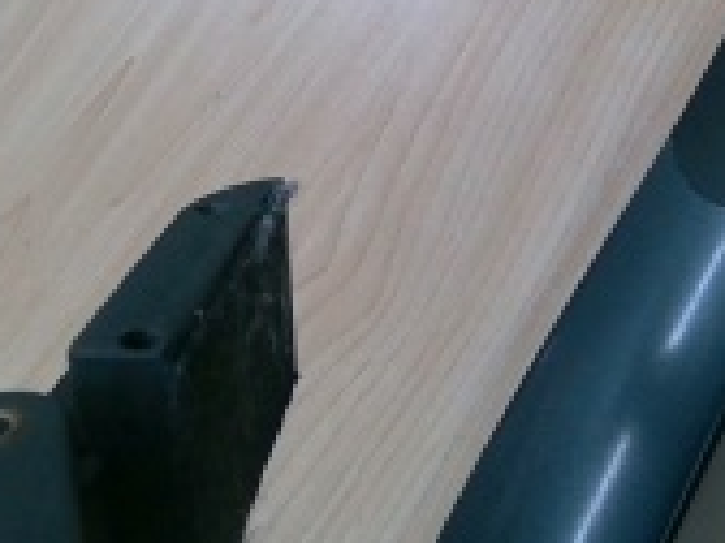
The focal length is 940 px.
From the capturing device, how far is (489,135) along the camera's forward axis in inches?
11.51

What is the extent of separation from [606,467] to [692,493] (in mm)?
13

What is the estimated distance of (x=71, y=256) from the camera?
37.2 centimetres

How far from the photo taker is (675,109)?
0.859ft

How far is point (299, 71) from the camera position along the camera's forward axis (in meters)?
0.351

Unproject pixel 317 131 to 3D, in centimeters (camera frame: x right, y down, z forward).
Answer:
(-1.5, -5.0, 33.2)

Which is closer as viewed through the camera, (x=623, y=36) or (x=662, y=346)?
(x=662, y=346)

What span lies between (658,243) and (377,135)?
0.594ft

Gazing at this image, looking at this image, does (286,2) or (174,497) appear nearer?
(174,497)

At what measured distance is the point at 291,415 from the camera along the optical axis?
0.943ft

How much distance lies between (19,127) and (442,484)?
10.86 inches

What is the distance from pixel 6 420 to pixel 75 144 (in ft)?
1.144

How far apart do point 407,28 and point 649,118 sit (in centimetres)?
10.4

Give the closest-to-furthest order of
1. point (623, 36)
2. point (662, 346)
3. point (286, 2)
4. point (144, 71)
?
point (662, 346)
point (623, 36)
point (286, 2)
point (144, 71)

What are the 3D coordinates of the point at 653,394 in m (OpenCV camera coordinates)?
(0.044, 0.019, 0.141)

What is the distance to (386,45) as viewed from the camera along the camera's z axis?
1.093ft

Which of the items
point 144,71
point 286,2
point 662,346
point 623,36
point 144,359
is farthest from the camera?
point 144,71

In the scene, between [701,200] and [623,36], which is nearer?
[701,200]

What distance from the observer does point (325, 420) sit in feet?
0.920

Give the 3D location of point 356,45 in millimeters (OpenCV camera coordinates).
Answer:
(-2, -84, 342)

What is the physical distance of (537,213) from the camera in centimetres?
27.2

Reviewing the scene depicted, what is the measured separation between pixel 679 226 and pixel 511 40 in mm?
174

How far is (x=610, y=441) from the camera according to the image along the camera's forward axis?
0.468 ft
